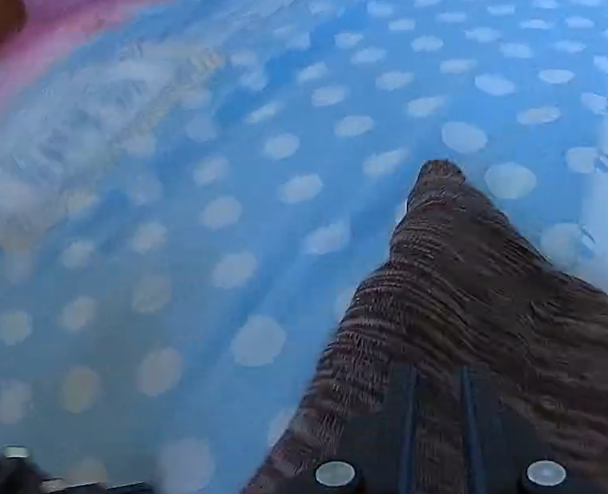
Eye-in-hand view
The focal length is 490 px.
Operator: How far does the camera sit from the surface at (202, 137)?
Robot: 16 inches
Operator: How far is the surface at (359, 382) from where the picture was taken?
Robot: 7 inches
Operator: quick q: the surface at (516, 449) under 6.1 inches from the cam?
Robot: yes
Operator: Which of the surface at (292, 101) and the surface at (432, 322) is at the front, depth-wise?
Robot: the surface at (432, 322)
